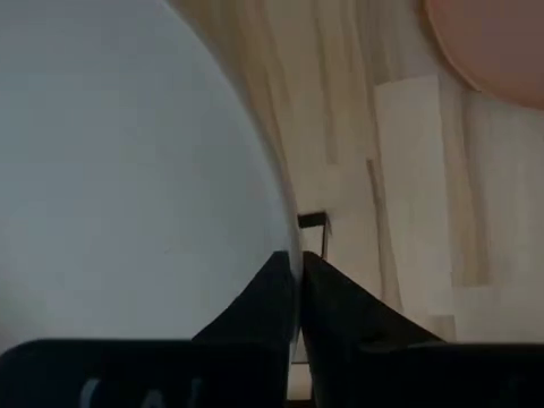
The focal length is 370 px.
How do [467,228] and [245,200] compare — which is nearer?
[245,200]

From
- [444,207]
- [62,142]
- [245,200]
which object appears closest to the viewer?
[245,200]

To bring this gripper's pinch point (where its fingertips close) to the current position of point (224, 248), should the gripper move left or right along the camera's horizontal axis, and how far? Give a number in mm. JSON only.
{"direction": "left", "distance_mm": 25}

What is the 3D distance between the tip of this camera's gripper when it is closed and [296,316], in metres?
0.015

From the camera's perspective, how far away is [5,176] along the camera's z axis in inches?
6.16

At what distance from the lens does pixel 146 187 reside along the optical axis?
13.8cm

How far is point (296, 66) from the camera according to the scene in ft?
0.828

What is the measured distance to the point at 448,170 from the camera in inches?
10.42

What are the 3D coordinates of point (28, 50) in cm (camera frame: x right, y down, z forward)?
(-8.5, -5.4, 12.7)

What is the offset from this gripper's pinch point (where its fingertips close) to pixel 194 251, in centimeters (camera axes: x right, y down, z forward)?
(-3.8, -0.2, 2.9)

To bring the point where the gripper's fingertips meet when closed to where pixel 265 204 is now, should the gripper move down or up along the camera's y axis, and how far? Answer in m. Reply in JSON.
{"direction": "up", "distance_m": 0.020}

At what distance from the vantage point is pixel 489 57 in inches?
9.13

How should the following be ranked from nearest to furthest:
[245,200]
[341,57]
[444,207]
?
[245,200] < [341,57] < [444,207]

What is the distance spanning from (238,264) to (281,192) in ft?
0.122

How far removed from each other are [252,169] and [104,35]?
0.063 m

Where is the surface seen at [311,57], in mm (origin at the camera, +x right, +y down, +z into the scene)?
(26, -99, 249)

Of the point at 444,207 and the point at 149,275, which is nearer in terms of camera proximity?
the point at 149,275

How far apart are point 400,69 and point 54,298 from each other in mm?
242

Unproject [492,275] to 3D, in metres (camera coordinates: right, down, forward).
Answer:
(0.176, 0.058, 0.293)

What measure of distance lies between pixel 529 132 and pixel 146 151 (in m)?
0.247

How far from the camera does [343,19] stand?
23.6 cm

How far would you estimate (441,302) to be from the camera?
0.309 metres

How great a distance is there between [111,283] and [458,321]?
28.5cm

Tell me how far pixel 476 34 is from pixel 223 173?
0.202 metres

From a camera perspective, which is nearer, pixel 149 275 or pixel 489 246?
pixel 149 275

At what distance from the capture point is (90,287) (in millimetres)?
166

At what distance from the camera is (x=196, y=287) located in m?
0.143
